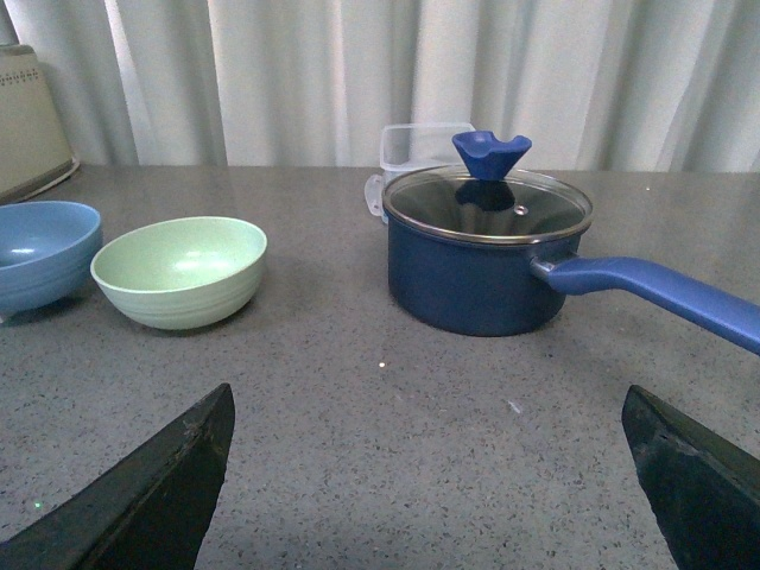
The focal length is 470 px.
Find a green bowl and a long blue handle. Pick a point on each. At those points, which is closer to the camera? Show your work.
Green bowl: pixel (185, 272), depth ≈ 44.1 cm
Long blue handle: pixel (732, 317), depth ≈ 23.2 cm
Depths: 23.2 < 44.1
Answer: long blue handle
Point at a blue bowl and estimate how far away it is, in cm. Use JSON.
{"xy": [51, 240], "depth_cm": 45.5}
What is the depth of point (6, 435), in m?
0.291
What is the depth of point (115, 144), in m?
0.803
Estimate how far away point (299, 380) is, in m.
0.334
